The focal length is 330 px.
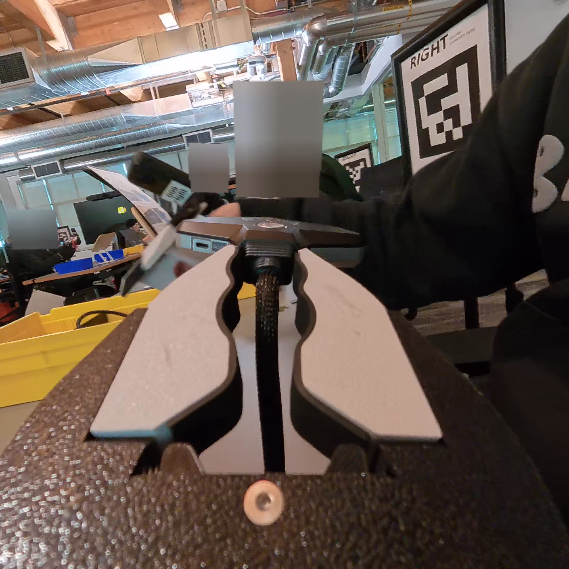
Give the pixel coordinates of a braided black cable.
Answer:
(267, 316)

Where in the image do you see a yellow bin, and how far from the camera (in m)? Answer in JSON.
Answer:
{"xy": [17, 358], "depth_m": 0.454}

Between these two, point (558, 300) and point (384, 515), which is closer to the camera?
point (384, 515)

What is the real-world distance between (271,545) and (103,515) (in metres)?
0.03

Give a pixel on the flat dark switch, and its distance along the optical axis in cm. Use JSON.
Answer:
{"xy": [214, 228], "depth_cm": 16.5}

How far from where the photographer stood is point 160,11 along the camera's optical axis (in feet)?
10.48

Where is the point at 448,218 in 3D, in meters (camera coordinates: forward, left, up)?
(0.369, -0.179, 0.074)

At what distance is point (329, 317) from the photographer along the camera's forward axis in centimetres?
9.2

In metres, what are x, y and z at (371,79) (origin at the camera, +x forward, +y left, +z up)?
(4.645, -1.209, 2.914)

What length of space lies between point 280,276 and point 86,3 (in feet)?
16.22

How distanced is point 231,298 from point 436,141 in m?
0.69

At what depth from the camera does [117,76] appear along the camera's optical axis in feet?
10.84

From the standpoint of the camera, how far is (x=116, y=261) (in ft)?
11.27

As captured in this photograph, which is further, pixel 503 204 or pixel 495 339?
pixel 495 339

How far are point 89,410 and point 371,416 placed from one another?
0.06 metres

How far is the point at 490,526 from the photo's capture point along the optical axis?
0.05 metres

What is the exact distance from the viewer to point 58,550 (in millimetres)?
43

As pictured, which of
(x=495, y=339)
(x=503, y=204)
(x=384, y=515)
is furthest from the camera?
(x=495, y=339)

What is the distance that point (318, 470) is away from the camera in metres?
0.28

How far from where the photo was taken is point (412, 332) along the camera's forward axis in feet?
0.29
